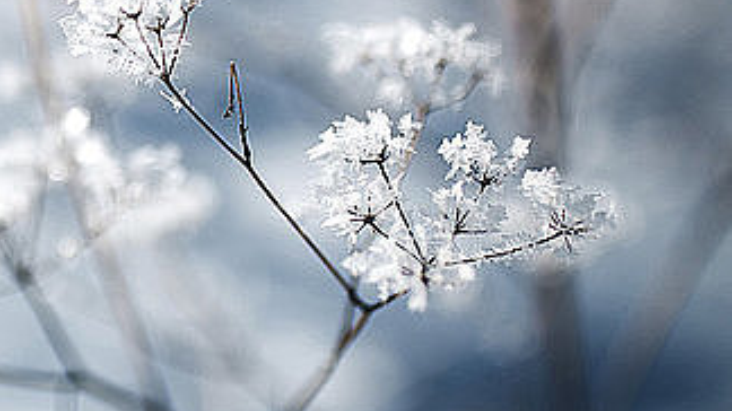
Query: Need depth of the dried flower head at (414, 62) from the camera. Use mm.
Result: Close to 175 mm.
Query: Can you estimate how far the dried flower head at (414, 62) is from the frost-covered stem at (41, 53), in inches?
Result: roughly 2.8 in
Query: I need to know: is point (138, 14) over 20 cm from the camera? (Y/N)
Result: N
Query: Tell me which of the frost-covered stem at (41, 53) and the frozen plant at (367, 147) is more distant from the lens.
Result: The frost-covered stem is the farther one.
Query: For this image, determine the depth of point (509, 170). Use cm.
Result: Roughly 15.4 cm.
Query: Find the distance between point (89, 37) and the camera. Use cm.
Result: That's 15.4 cm.
